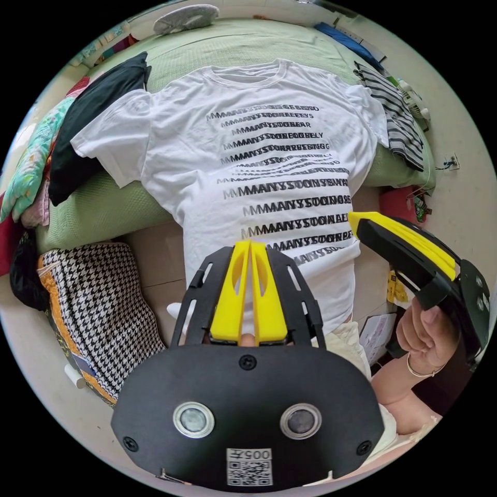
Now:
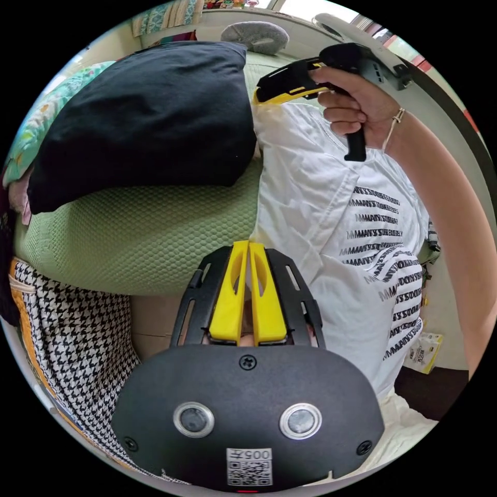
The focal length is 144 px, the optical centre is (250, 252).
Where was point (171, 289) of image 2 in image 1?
[129, 216]
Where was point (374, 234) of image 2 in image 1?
[263, 138]
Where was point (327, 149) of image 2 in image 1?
[213, 94]
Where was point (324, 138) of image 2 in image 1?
[213, 87]
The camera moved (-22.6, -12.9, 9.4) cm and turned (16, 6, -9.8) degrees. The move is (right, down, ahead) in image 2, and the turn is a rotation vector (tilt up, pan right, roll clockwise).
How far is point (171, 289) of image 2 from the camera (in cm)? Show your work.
Same point in image 1: (129, 216)
Lens distortion: too large to triangulate
Estimated depth ≈ 20.2 cm
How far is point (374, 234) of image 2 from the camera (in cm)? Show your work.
Same point in image 1: (263, 138)
Lens distortion: too large to triangulate
Estimated depth ≈ 23.7 cm
